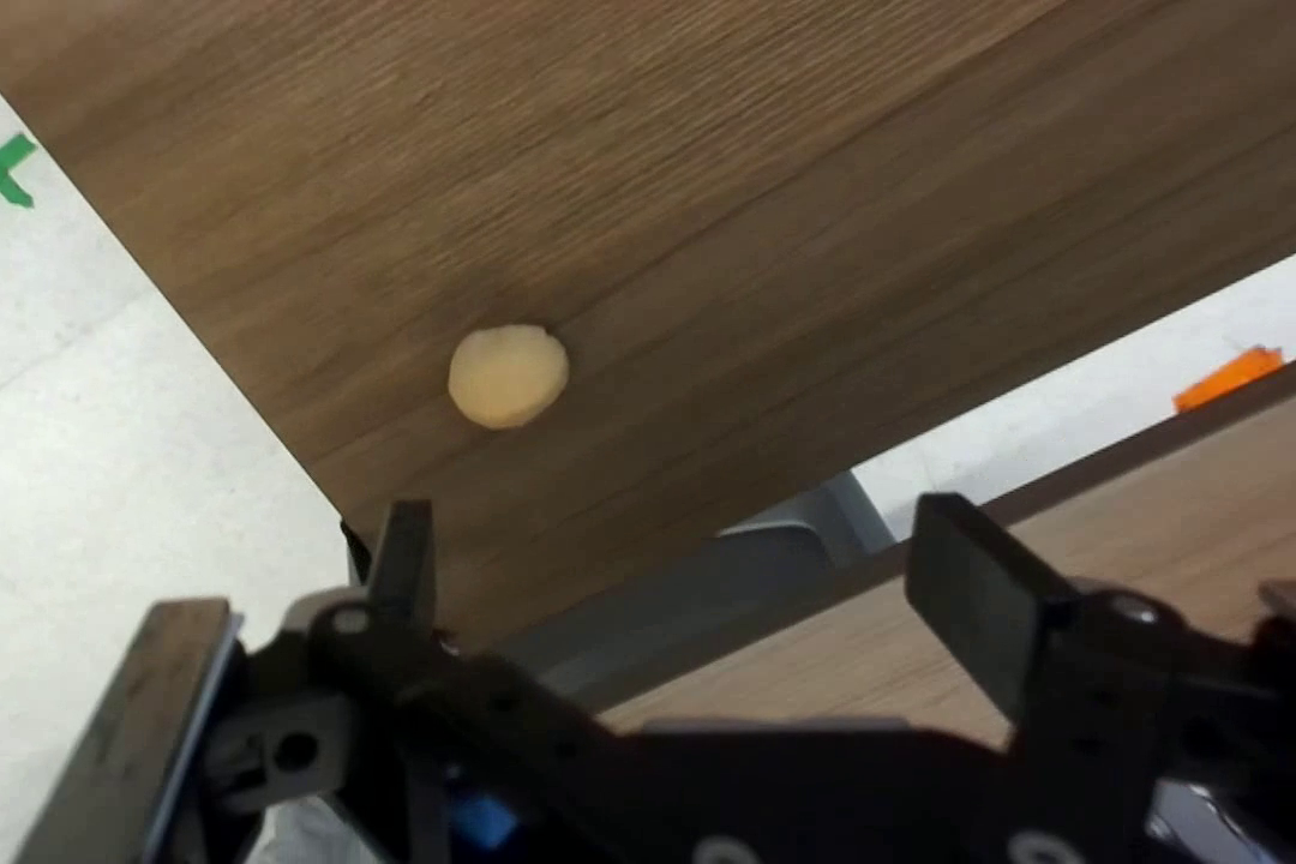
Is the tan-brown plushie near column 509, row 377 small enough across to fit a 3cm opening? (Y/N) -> N
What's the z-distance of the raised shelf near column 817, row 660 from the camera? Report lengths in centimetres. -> 32.1cm
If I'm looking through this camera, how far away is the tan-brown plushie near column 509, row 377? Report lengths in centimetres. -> 36.2cm
